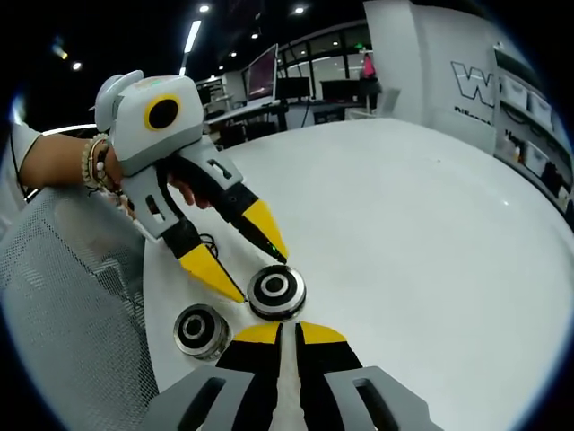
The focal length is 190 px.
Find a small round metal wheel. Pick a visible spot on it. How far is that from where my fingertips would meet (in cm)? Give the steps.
Where the fingertips would meet: pixel (295, 313), depth ≈ 12.5 cm
Small round metal wheel: pixel (275, 291), depth ≈ 12.6 cm
Ahead = object depth - fingertip depth = 12.6 - 12.5 = 0.1 cm
Right of the fingertips ≈ -1.4 cm
Down from the fingertips ≈ -1.7 cm
Distance = √(ahead² + right² + down²) = √(0.1² + (-1.4)² + (-1.7)²) = 2.2 cm
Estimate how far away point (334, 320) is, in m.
0.121
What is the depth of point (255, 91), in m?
0.657
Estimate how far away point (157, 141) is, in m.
0.087
